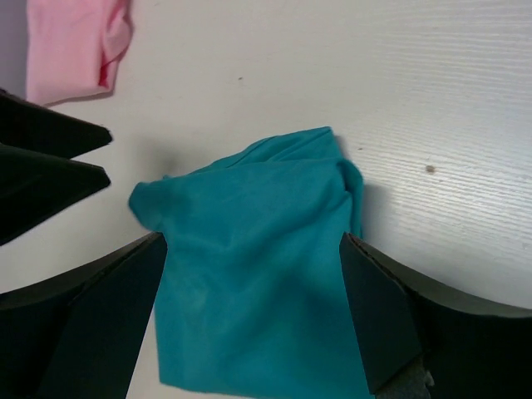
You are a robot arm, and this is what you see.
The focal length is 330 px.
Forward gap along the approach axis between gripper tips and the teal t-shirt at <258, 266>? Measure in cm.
3.5 centimetres

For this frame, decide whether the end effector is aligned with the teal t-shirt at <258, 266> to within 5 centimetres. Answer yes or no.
no

